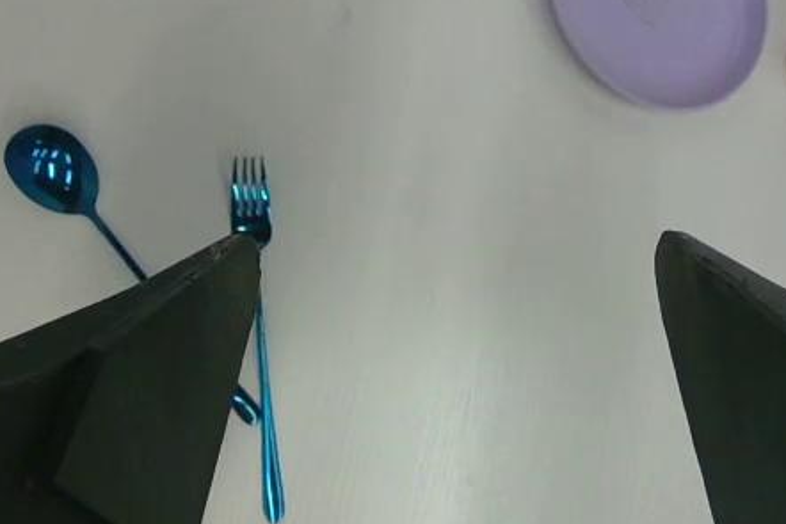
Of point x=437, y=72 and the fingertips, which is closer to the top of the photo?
Point x=437, y=72
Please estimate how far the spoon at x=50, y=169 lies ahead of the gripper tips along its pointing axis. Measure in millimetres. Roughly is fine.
Around 151 mm
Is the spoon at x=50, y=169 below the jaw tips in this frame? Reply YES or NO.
NO
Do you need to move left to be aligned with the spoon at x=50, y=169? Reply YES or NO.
YES
